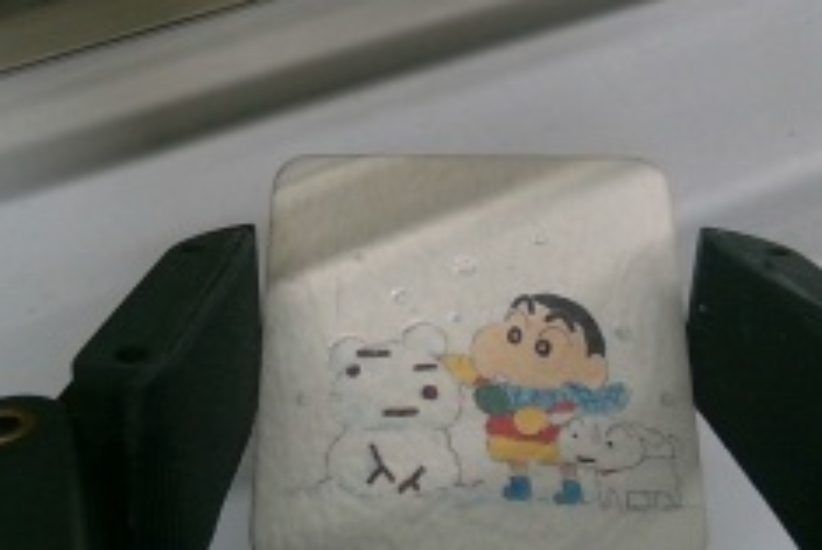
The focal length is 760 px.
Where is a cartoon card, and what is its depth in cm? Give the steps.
Position in the image: (473, 422)
Endpoints: (264, 367), (687, 367)
Apparent size = 687 - 264 = 423 px
Physical size ≈ 5.4 cm
Distance from the camera = focal length × physical size / apparent size = 760 × 5.4 / 423 = 9.7 cm
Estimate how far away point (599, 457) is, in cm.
9.2
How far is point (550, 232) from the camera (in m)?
0.102
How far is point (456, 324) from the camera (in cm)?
9.8
